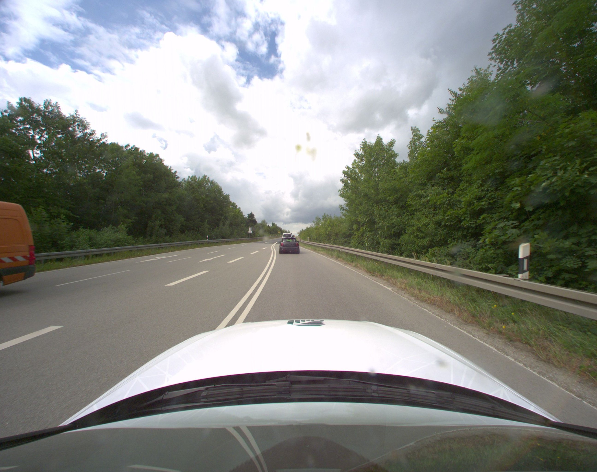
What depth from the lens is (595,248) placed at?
4.07m

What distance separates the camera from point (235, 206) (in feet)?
221

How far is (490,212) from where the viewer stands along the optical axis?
22.1ft

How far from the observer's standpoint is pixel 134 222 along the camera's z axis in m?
27.3

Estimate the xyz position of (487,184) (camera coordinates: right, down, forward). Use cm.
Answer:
(586, -158, 707)

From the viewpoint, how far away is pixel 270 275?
8.50m

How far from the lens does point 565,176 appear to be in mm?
3908

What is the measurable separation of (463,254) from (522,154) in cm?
363

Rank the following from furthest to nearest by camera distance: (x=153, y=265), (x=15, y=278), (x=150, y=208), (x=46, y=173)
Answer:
(x=150, y=208) → (x=46, y=173) → (x=153, y=265) → (x=15, y=278)

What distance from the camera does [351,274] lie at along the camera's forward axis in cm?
868

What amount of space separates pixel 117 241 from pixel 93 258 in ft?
14.5

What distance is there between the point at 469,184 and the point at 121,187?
88.2 feet

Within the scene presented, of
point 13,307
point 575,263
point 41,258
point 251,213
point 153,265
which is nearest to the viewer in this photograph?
point 575,263

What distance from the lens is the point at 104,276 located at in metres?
9.12

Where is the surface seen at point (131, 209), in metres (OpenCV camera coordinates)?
(-20.81, -3.02, 27.16)

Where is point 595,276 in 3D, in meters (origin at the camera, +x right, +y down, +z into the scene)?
(5.19, 0.73, 3.96)

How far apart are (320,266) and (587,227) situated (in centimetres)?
845

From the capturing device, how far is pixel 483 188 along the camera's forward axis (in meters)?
7.04

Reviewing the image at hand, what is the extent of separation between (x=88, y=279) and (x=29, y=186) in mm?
13519

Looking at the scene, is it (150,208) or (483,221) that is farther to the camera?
(150,208)

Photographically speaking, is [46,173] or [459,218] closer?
[459,218]

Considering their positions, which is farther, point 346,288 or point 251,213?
point 251,213

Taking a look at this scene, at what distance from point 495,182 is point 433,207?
2372 millimetres
